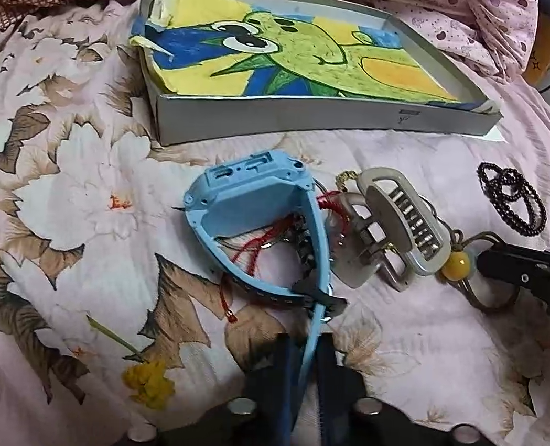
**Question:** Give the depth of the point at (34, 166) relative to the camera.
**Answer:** 146 millimetres

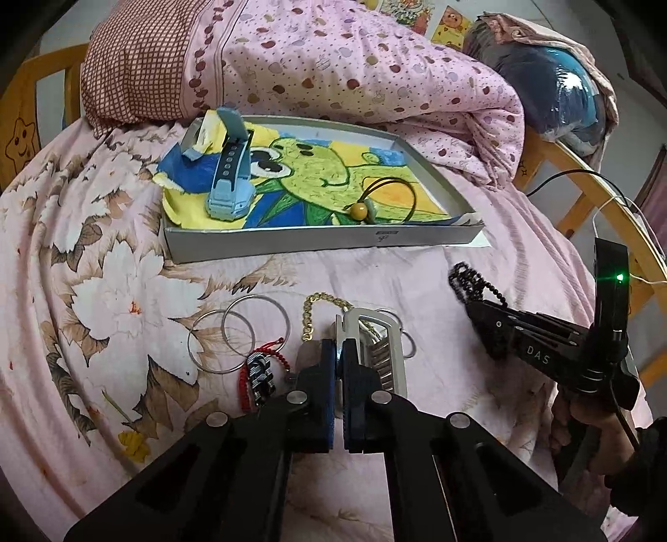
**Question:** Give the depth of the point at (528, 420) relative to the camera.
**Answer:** 153 millimetres

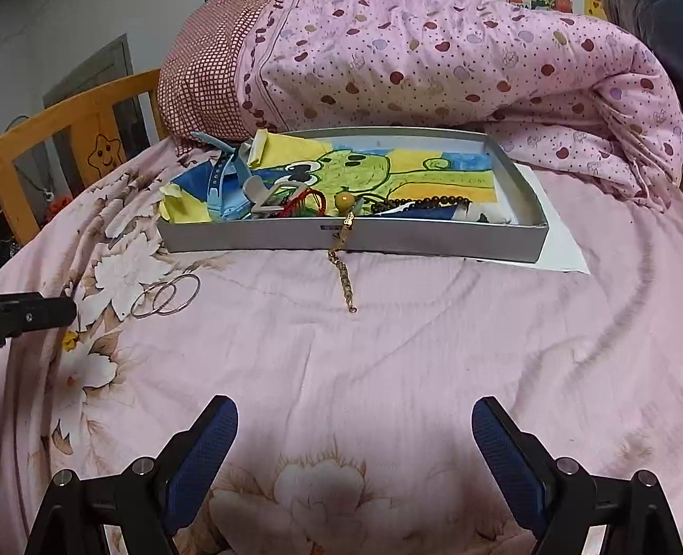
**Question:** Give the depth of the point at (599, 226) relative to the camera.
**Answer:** 253 millimetres

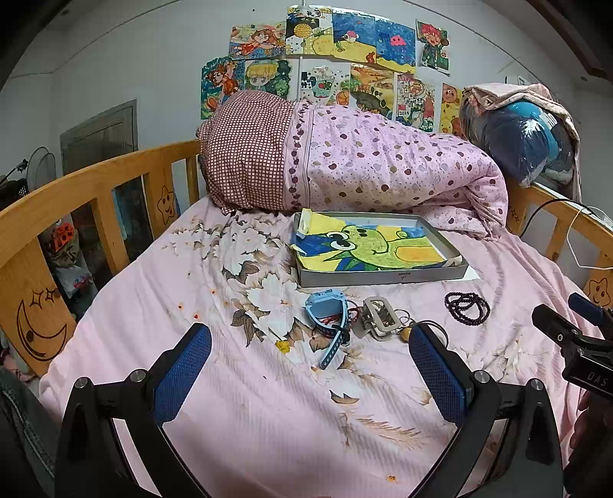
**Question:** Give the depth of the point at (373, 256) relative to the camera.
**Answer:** 479 millimetres

